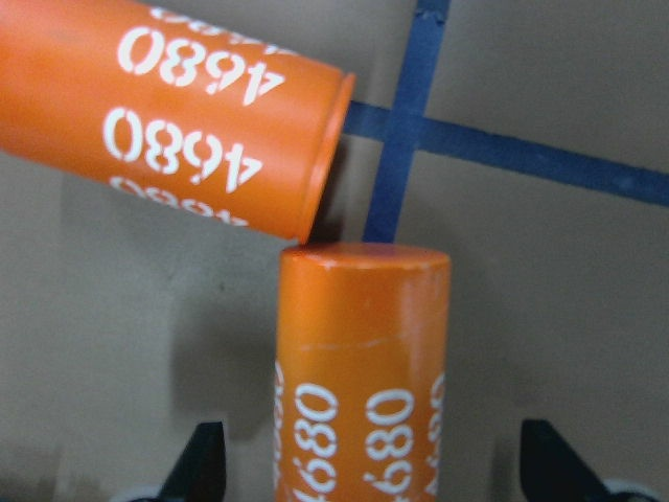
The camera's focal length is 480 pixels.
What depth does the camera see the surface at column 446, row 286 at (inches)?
That's 4.7in.
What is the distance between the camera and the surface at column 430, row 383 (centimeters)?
Depth: 11.7cm.
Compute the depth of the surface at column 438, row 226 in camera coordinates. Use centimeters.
Approximately 15.7cm.
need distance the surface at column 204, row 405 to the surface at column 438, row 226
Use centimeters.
~9.7cm
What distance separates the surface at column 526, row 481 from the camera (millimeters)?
It's roughly 142mm from the lens.
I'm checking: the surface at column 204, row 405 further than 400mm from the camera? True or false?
False.
